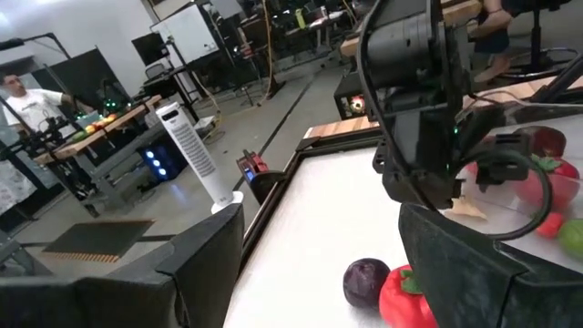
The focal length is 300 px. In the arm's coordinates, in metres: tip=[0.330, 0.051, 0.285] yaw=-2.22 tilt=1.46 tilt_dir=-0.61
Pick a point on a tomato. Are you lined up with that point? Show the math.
Tomato: pixel (559, 183)
Where the gripper would land if lowered straight down: below the image
Error right in the image ≈ 0.245 m
Error up in the image ≈ 0.208 m
Image right, in the arm's axes = (cos(yaw), sin(yaw)) = (cos(-2.22), sin(-2.22)) = (-0.605, -0.797)
Image up, in the arm's axes = (-sin(yaw), cos(yaw)) = (0.797, -0.605)
Move = error right · image right + error up · image up = 0.245 · (-0.605, -0.797) + 0.208 · (0.797, -0.605) = (0.018, -0.321) m
Target = tip + move = (0.330, 0.051) + (0.018, -0.321) = (0.348, -0.270) m
Distance to move = √(0.018² + (-0.321)²) = 0.322 m
Lined up (within 0.02 m)? 0.322 ≥ 0.02, so no
